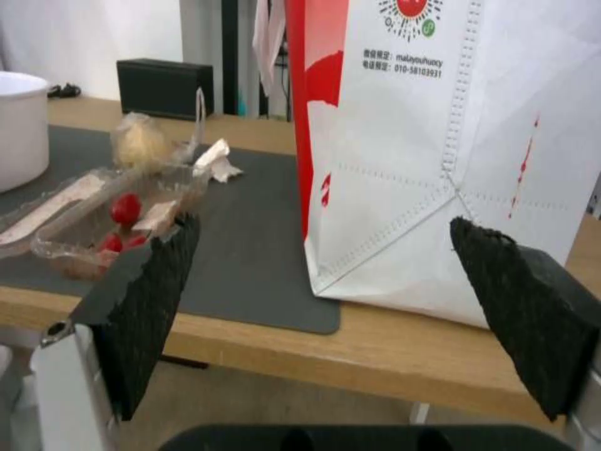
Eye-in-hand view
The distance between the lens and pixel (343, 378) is 0.251 metres.
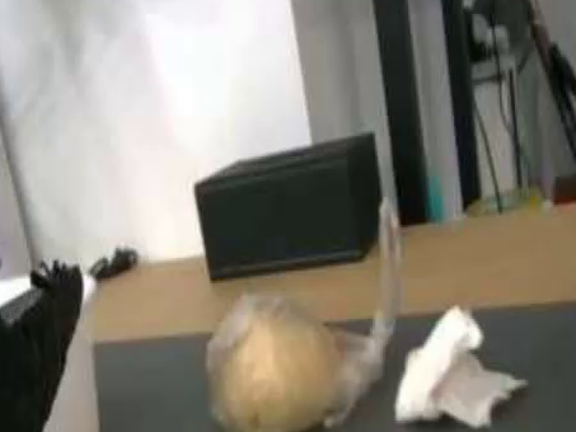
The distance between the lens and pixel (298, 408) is 0.372 metres.
